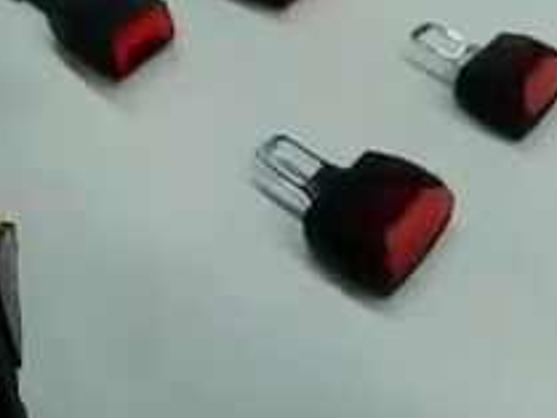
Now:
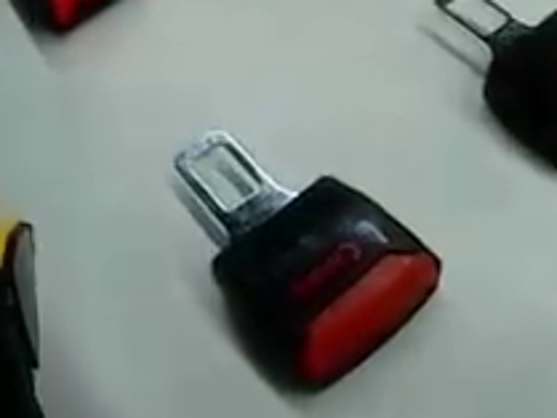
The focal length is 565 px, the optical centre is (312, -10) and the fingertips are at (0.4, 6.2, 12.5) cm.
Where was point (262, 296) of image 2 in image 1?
[346, 225]
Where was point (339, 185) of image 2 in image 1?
[380, 155]
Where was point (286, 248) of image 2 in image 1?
[356, 193]
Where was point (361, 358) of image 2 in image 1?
[409, 270]
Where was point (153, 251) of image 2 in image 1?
[240, 223]
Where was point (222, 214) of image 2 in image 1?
[299, 185]
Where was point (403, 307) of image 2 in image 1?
[433, 230]
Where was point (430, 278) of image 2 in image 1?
[448, 209]
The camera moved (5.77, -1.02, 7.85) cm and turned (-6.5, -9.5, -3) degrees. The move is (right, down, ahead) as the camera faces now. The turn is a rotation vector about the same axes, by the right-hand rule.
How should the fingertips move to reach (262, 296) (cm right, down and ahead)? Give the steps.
Same point in image 1: (346, 225)
Lens distortion: large, but it mostly cancels out here
Corrected for the turn = (346, 225) rotated by (6.5, 9.5, 3) degrees = (428, 161)
Parallax in x = 428 - 262 = 166 px
Pixels from centre = 428 - 312 = 116 px
Depth = (focal length * move right - pixels from centre * move ahead) / parallax = (565 * 5.77 - 116 * 7.85) / 166 = (3260.05 - 910.6) / 166 = 2349.45 / 166 = 14.2 cm
Right of the camera: about -1.4 cm
Down from the camera: about 8.7 cm
Offset = (right, down, depth) - fingertips = (-1.4, 8.7, 14.2) - (0.4, 6.2, 12.5) = (-1.8, 2.5, 1.7) cm
Between the fingers? no
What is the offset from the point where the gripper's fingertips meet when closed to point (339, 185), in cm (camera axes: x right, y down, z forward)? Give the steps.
Same point in image 1: (380, 155)
Lens distortion: small
Corrected for the turn = (380, 155) rotated by (6.5, 9.5, 3) degrees = (467, 97)
Parallax in x = 467 - 339 = 128 px
Pixels from centre = 467 - 312 = 155 px
Depth = (focal length * move right - pixels from centre * move ahead) / parallax = (565 * 5.77 - 155 * 7.85) / 128 = (3260.05 - 1216.75) / 128 = 2043.3 / 128 = 16.0 cm
Right of the camera: about 0.8 cm
Down from the camera: about 5.7 cm
Offset = (right, down, depth) - fingertips = (0.8, 5.7, 16.0) - (0.4, 6.2, 12.5) = (0.4, -0.5, 3.5) cm
Between the fingers? no
